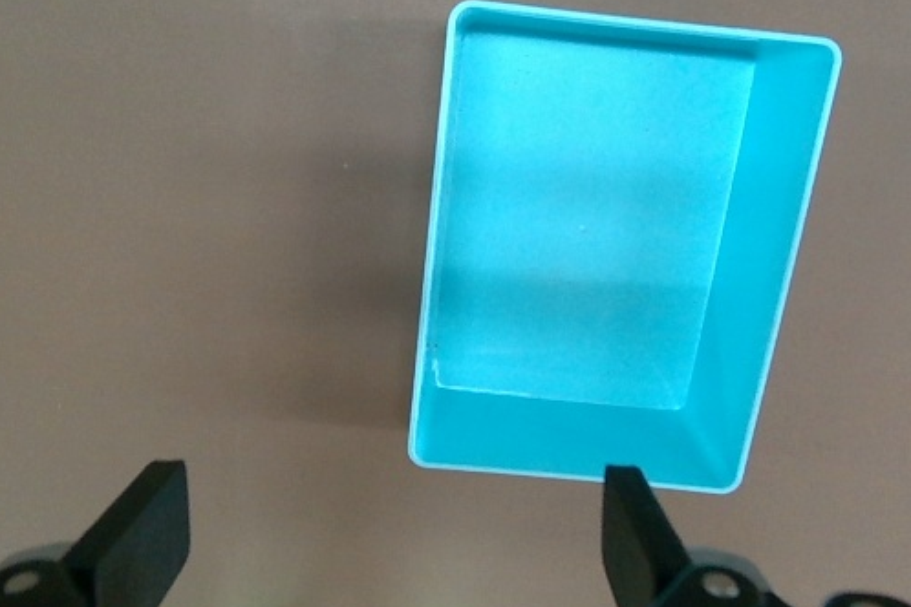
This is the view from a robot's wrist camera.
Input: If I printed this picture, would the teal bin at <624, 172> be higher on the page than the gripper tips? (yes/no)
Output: Yes.
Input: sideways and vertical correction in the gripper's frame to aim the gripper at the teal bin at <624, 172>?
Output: It's 15.1 cm right and 5.6 cm up.
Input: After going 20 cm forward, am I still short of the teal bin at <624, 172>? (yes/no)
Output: Yes
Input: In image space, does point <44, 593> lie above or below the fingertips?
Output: In the photo, point <44, 593> is below the fingertips.
